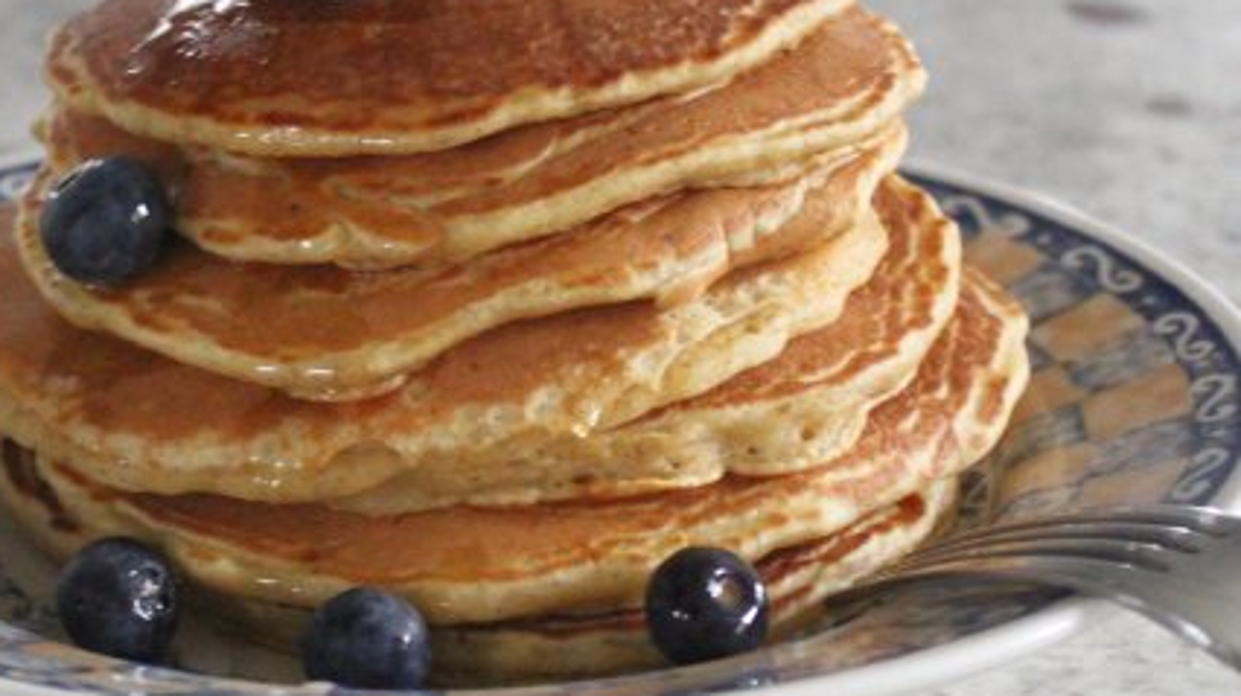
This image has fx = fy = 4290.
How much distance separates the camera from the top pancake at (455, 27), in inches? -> 20.3
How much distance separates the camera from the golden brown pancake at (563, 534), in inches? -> 20.0
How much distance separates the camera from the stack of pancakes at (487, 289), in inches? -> 19.9
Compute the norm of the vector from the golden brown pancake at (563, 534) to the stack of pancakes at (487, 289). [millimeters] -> 30
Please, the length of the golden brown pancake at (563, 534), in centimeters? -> 11.4
